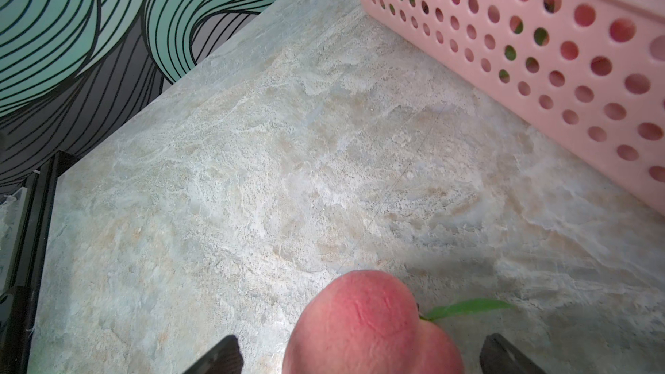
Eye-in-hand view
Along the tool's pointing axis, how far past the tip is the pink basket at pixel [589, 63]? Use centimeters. 6.0
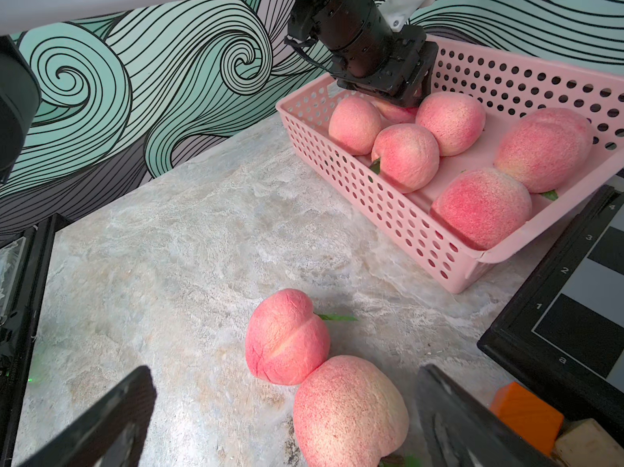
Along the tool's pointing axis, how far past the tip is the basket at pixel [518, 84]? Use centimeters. 31.4
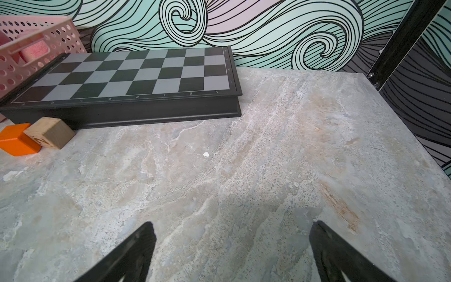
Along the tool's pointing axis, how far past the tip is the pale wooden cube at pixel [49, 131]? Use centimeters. 13.0
